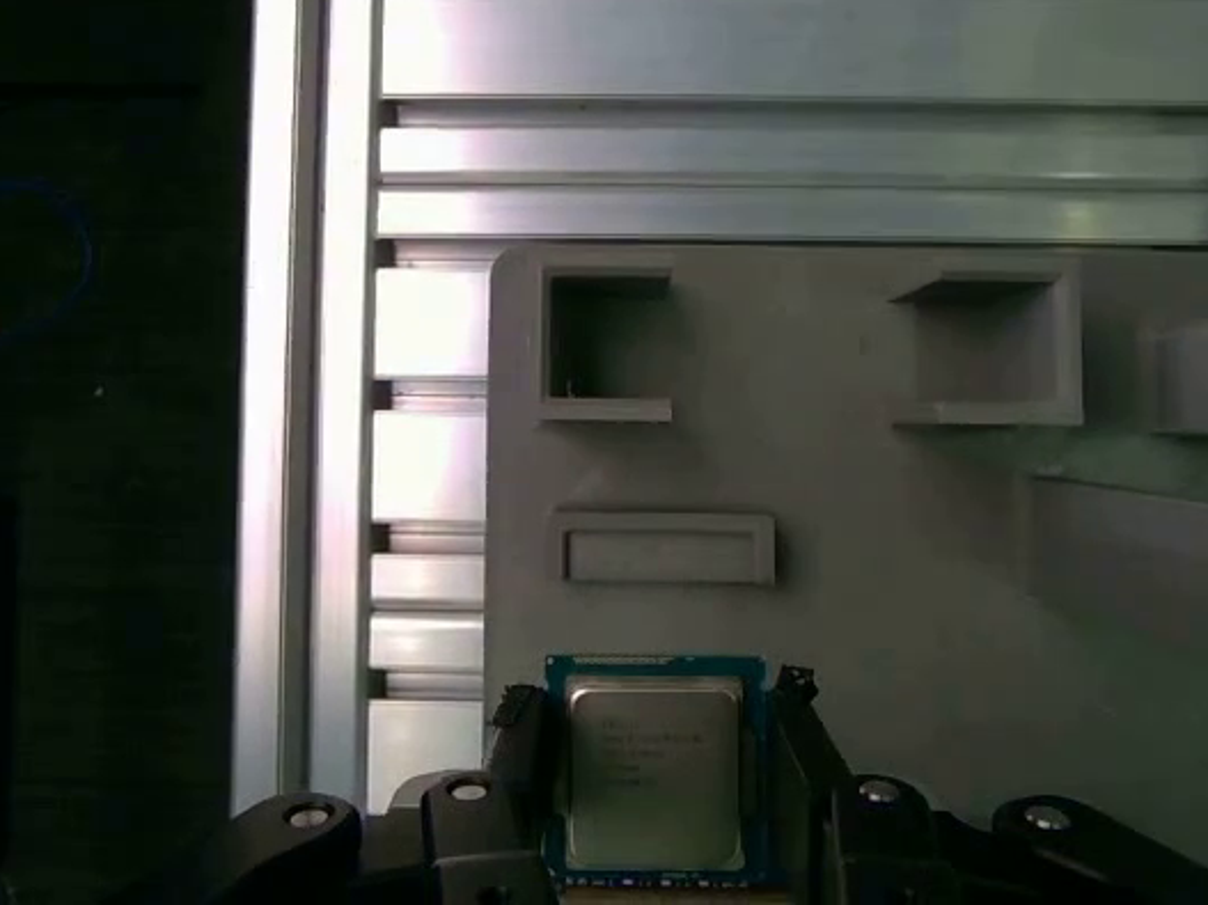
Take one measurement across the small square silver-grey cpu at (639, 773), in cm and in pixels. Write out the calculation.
True size: about 2.8 cm
Edges: (569, 773), (739, 773)
Apparent size = 739 - 569 = 170 px
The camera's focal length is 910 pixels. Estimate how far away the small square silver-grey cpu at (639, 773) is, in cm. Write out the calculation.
Depth = focal length * true size / apparent size = 910 * 2.8 / 170 = 15.0 cm
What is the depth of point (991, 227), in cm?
25.4
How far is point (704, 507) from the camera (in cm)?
24.4
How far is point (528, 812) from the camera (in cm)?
11.4
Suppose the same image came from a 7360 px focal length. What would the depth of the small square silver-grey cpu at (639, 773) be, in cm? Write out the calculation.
Depth = focal length * true size / apparent size = 7360 * 2.8 / 170 = 121.2 cm
